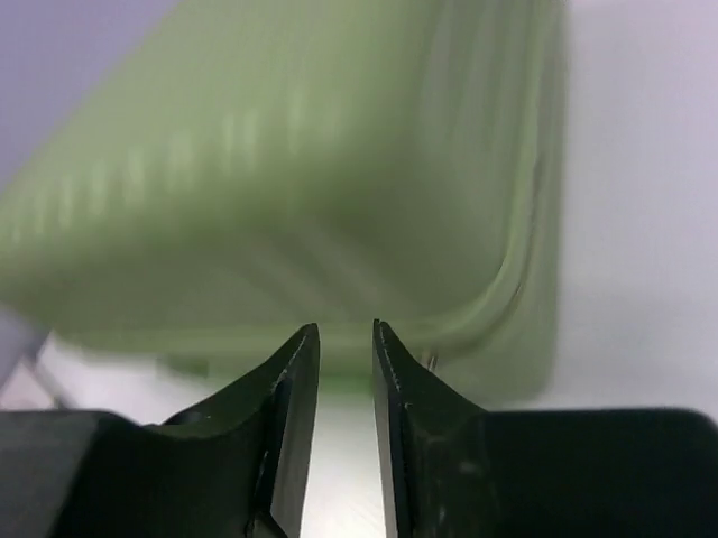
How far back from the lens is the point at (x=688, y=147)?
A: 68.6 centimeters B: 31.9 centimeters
B
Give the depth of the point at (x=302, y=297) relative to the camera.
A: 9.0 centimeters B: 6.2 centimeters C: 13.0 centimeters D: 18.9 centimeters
D
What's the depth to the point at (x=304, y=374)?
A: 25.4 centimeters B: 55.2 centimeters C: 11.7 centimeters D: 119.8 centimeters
C
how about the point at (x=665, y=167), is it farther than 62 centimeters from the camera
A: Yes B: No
B
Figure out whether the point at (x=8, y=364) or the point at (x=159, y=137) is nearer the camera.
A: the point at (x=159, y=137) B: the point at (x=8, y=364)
A
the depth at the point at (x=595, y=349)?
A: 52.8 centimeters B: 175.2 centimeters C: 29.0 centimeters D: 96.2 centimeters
C
